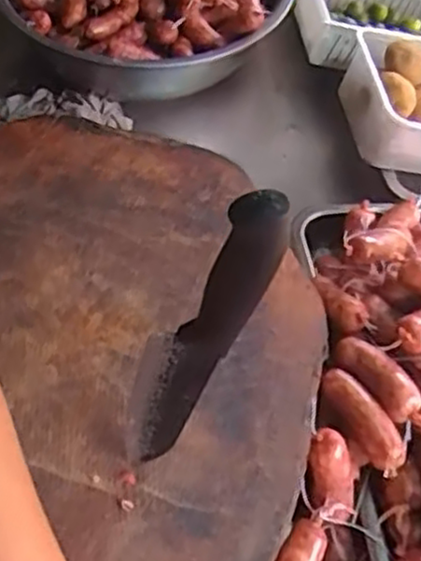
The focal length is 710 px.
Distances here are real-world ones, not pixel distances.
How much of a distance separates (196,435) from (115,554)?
9.6 centimetres

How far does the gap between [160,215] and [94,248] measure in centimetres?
6.8

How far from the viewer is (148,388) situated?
44.9cm

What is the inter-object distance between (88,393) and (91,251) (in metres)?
0.123

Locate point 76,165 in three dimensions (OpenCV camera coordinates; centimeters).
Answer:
(-13.0, -11.1, 67.7)

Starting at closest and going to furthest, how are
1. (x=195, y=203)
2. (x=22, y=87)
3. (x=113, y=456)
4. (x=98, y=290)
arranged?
(x=113, y=456) → (x=98, y=290) → (x=195, y=203) → (x=22, y=87)

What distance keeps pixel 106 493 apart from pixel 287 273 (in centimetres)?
22.6

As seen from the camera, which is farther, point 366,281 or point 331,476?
point 366,281

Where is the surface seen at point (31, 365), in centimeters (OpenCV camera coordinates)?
(-13.9, 6.4, 56.3)

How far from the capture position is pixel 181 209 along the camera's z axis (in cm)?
65.3

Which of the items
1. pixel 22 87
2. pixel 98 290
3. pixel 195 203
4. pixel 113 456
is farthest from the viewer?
pixel 22 87

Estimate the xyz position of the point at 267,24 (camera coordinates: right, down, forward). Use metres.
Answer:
(0.066, -0.289, 0.782)

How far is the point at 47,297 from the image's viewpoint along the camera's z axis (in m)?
0.594

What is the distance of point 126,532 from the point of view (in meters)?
0.508

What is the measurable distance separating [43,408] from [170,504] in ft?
0.367

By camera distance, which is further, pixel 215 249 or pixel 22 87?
pixel 22 87

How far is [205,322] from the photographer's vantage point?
384 mm

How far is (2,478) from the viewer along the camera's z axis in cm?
37.7

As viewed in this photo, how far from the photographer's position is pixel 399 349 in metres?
0.604

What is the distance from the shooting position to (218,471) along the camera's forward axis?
539 mm

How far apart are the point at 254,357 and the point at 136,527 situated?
6.02 inches

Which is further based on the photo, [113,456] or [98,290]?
[98,290]

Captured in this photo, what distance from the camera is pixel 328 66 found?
2.771ft
